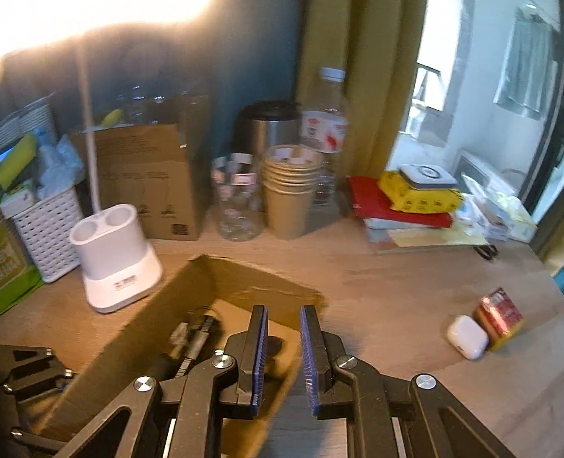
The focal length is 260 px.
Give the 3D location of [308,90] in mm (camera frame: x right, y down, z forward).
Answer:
(38, -203, 338)

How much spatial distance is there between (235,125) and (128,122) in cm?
15.8

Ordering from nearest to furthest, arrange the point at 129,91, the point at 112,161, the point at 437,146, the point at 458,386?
the point at 458,386
the point at 112,161
the point at 129,91
the point at 437,146

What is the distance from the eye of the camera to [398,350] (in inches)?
9.08

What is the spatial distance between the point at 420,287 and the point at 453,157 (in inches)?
90.65

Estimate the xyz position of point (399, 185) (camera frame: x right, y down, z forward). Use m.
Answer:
(0.184, -0.070, 0.373)

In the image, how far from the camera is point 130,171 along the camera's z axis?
27.5 cm

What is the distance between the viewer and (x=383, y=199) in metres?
0.39

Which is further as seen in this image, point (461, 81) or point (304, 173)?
point (461, 81)

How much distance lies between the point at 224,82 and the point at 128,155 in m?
0.17

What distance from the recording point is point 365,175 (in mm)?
464

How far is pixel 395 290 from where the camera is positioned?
11.70 inches

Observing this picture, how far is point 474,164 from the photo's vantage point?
175.3 centimetres

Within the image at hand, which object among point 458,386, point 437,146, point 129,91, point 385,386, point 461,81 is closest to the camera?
point 385,386

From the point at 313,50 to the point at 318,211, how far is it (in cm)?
25.6

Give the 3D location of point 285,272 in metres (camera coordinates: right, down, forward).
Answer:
(0.004, 0.053, 0.315)

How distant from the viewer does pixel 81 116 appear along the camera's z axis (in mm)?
320

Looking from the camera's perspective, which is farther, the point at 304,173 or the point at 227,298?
the point at 304,173

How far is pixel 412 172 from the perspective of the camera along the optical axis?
0.36 meters

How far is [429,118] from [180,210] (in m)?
2.19

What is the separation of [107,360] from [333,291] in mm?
246

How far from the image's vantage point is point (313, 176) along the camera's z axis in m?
0.30
